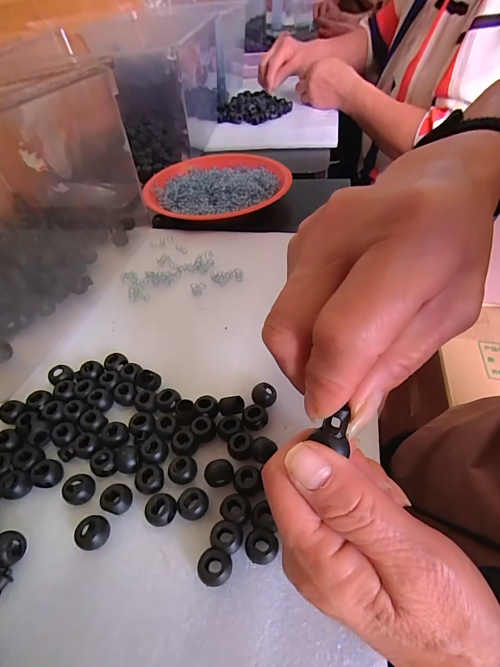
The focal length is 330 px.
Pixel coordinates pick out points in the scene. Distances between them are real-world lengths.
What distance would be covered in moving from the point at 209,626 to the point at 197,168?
0.650m

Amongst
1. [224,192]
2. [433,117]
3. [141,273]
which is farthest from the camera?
[433,117]

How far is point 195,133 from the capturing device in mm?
912

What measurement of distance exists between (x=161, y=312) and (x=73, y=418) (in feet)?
0.455

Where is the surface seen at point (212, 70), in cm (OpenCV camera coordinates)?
(-13.4, -95.4, 140.6)

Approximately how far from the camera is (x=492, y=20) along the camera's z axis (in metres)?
0.758

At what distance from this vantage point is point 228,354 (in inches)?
11.67

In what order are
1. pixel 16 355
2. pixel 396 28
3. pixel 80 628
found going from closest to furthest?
pixel 80 628
pixel 16 355
pixel 396 28

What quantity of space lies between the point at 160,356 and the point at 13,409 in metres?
0.119

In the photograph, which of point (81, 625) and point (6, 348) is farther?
point (6, 348)

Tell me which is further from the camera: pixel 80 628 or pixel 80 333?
pixel 80 333

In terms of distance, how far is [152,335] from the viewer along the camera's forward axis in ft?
1.054

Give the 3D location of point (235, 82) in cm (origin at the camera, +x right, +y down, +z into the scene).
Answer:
(-4.8, -93.0, 142.6)

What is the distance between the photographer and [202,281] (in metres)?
0.380

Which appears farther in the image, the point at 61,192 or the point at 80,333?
the point at 61,192

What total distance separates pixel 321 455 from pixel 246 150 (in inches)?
31.70

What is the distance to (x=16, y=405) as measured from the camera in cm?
26.3

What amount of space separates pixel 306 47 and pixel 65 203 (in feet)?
3.099

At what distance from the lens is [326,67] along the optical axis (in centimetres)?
96.0

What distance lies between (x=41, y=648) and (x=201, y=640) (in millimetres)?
85

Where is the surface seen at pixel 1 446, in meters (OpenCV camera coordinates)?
(-0.180, 0.086, 0.236)

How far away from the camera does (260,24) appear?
2.174 meters

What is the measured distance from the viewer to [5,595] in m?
0.172
